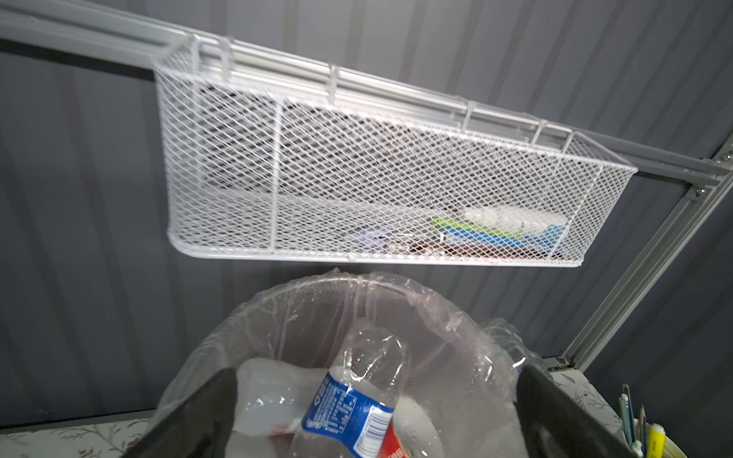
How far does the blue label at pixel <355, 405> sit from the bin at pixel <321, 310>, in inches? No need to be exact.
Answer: 5in
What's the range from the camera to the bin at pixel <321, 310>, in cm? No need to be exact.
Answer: 31cm
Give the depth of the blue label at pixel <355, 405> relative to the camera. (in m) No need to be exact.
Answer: 0.21m
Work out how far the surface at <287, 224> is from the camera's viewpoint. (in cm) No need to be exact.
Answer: 20cm
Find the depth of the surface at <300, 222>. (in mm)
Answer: 208mm
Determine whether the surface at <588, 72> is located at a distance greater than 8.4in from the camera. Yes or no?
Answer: yes
